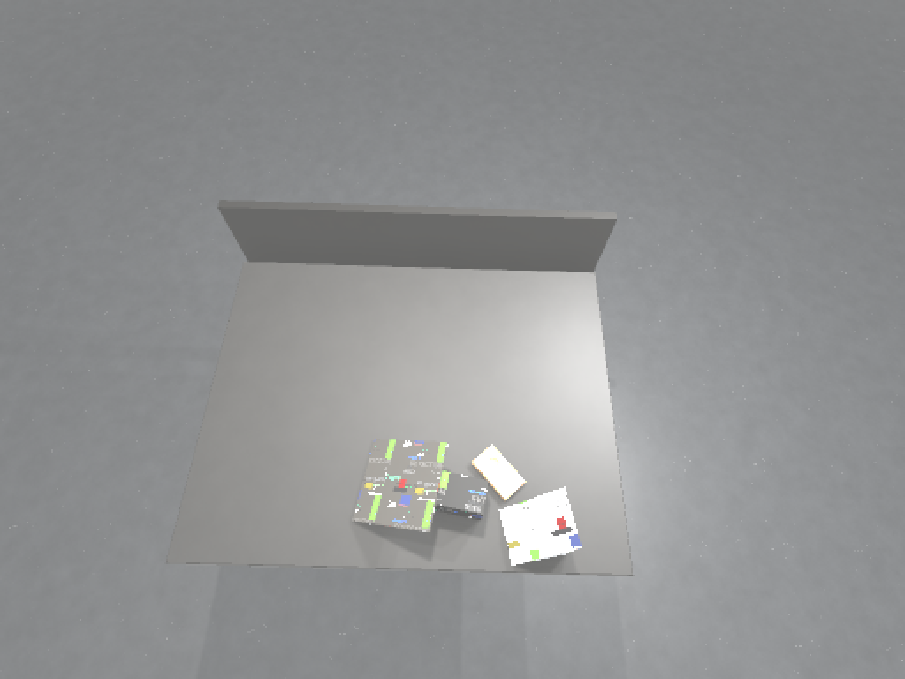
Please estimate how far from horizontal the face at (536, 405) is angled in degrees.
0
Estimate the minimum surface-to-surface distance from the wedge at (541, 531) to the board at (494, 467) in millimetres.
14
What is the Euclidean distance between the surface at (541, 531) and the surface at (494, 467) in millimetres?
152
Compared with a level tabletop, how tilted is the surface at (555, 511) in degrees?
48
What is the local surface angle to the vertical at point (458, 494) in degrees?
90
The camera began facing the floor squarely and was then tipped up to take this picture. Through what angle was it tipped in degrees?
27
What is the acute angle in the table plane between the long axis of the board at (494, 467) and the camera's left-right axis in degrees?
50
